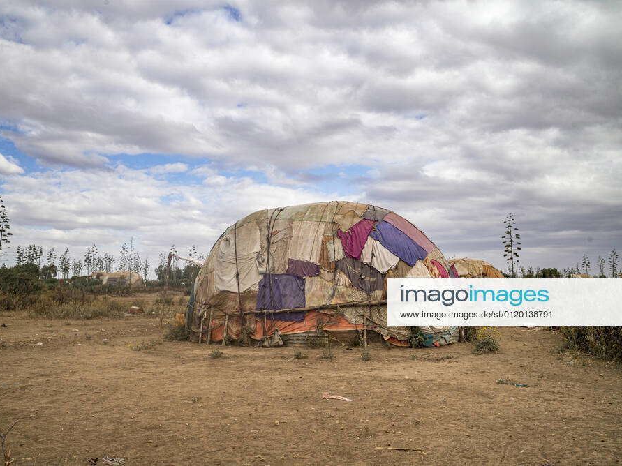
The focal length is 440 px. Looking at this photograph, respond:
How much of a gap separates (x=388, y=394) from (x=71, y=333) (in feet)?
42.2

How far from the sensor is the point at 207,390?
25.7ft

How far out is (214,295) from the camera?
1406 centimetres

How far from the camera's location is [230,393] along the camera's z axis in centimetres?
758

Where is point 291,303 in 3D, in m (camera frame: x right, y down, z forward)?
(-0.58, 2.11, 13.11)

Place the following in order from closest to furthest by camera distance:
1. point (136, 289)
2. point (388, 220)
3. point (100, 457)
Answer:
point (100, 457) < point (388, 220) < point (136, 289)

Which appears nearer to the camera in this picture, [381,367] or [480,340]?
[381,367]

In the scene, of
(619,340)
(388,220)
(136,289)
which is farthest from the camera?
(136,289)

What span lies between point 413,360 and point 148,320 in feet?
48.2

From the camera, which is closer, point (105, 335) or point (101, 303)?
point (105, 335)

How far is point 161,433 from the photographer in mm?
5701

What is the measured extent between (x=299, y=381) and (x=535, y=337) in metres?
9.25

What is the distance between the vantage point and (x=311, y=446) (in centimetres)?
517

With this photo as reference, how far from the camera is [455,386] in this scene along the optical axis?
25.7 feet

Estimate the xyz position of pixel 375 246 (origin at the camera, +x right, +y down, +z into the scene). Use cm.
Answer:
(198, 42, 1326)

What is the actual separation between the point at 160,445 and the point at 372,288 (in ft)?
27.5

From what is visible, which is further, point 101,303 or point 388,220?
point 101,303

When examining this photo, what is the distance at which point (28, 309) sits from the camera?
21.1 m

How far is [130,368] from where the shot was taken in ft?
32.1

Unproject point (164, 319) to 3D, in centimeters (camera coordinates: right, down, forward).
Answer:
(-721, 426, 2163)

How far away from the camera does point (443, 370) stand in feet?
30.8

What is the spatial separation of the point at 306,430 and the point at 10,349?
10.4 metres

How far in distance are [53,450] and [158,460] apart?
1356 millimetres
